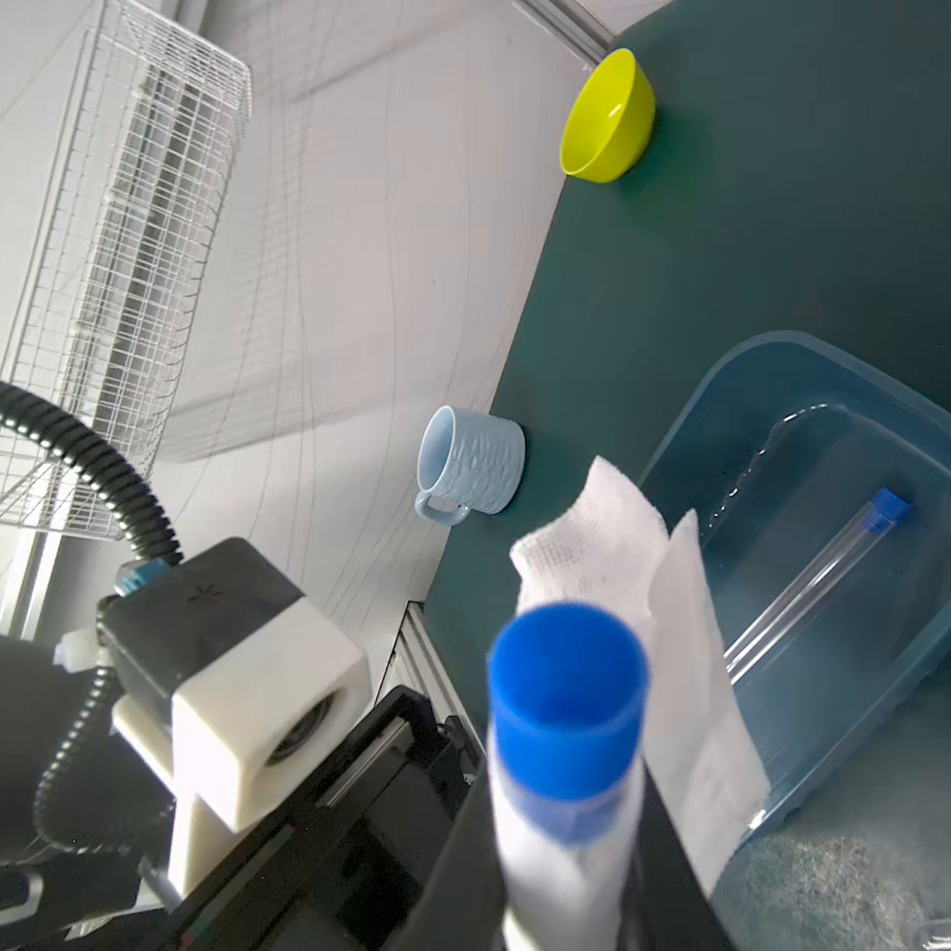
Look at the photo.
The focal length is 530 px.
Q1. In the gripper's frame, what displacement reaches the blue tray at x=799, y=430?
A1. right: 0.144 meters, then down: 0.037 meters, then forward: 0.231 meters

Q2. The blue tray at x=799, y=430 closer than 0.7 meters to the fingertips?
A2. yes

